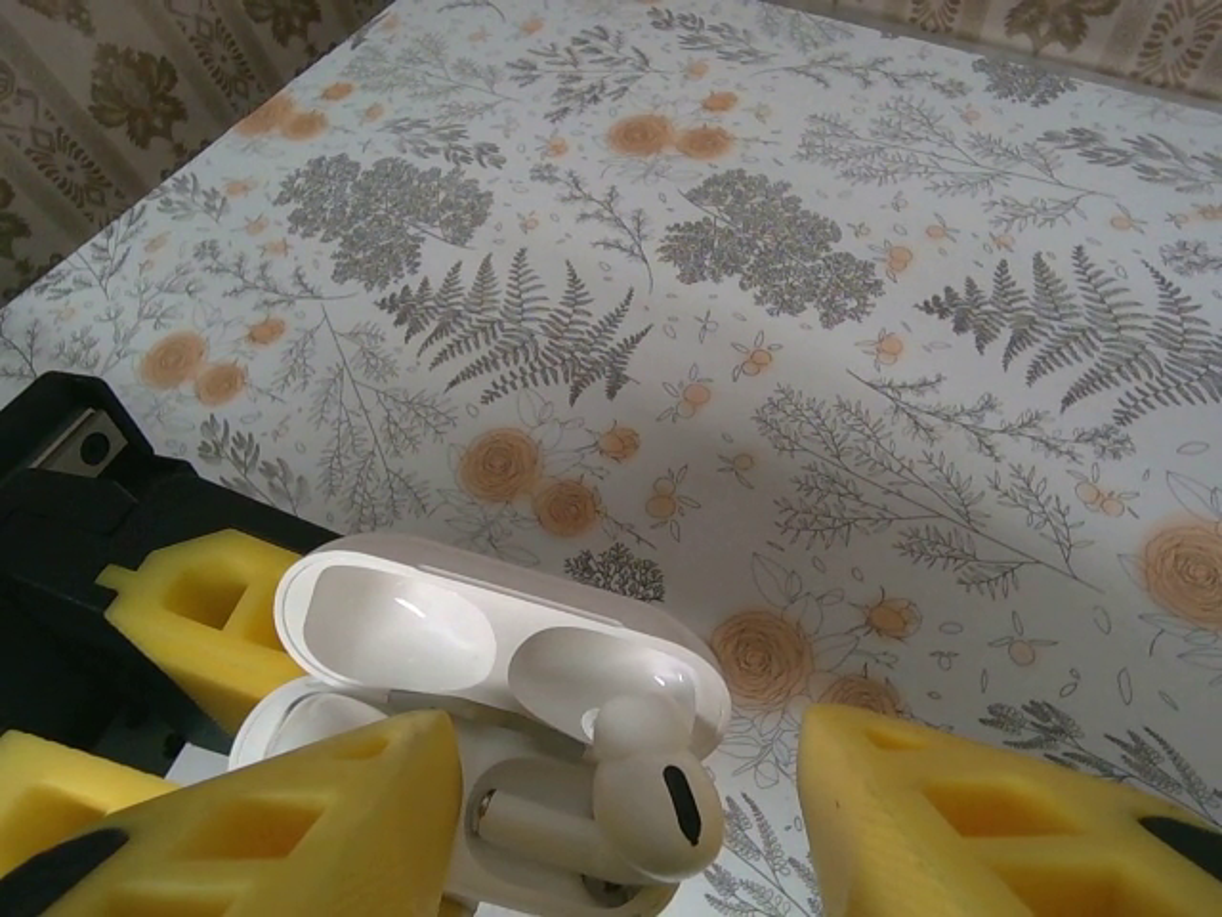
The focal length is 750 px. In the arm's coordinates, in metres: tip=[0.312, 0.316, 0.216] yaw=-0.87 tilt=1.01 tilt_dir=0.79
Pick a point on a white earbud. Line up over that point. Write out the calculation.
White earbud: pixel (655, 826)
Spot straight below the gripper: (626, 742)
Gap right in the picture ≈ 0.004 m
Gap up in the picture ≈ -0.010 m
Picture right, in the arm's axes = (cos(yaw), sin(yaw)) = (cos(-0.87), sin(-0.87)) = (0.645, -0.764)
Picture up, in the arm's axes = (-sin(yaw), cos(yaw)) = (0.764, 0.645)
Move = gap right × picture right + gap up × picture up = 0.004 × (0.645, -0.764) + (-0.010) × (0.764, 0.645) = (-0.005, -0.010) m
New position = tip + move = (0.312, 0.316) + (-0.005, -0.010) = (0.307, 0.306) m
Length of the move = √((-0.005)² + (-0.010)²) = 0.011 m
Already lined up (within 0.02 m)? 0.011 < 0.02, so yes
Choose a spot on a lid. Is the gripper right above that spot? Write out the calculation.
Lid: pixel (371, 621)
Spot straight below the gripper: (626, 742)
Gap right in the picture ≈ -0.033 m
Gap up in the picture ≈ 0.016 m
Picture right, in the arm's axes = (cos(yaw), sin(yaw)) = (cos(-0.87), sin(-0.87)) = (0.645, -0.764)
Picture up, in the arm's axes = (-sin(yaw), cos(yaw)) = (0.764, 0.645)
Move = gap right × picture right + gap up × picture up = -0.033 × (0.645, -0.764) + 0.016 × (0.764, 0.645) = (-0.009, 0.036) m
New position = tip + move = (0.312, 0.316) + (-0.009, 0.036) = (0.303, 0.352) m
Length of the move = √((-0.009)² + 0.036²) = 0.037 m
Lined up (within 0.02 m)? 0.037 ≥ 0.02, so no
